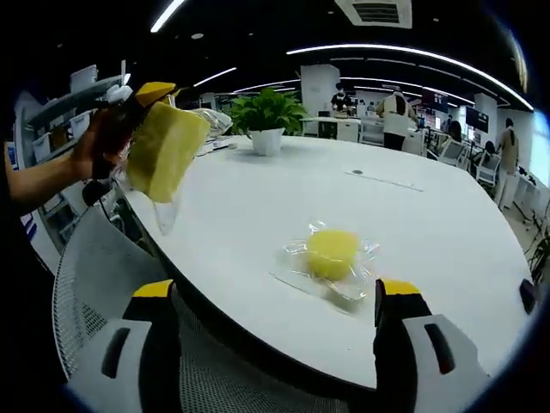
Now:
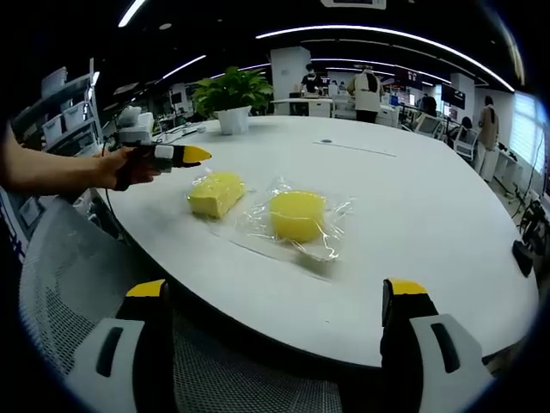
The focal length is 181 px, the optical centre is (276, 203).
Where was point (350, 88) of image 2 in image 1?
[379, 110]
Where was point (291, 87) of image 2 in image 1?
[321, 105]
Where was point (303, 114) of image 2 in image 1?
[332, 134]
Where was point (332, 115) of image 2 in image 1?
[359, 137]
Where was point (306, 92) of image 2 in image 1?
[335, 111]
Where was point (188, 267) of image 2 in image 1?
[226, 294]
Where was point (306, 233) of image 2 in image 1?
[339, 274]
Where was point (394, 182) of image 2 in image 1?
[419, 221]
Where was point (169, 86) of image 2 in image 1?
[199, 94]
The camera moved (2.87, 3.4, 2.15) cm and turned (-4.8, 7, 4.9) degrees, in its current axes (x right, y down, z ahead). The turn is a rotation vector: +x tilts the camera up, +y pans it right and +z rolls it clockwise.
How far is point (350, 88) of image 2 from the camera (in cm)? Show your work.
Match in image 1: (379, 110)
Lens distortion: too large to triangulate
Estimated depth ≈ 217.6 cm
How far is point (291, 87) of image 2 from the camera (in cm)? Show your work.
Match in image 1: (321, 105)
Lens distortion: too large to triangulate
Estimated depth ≈ 466.8 cm
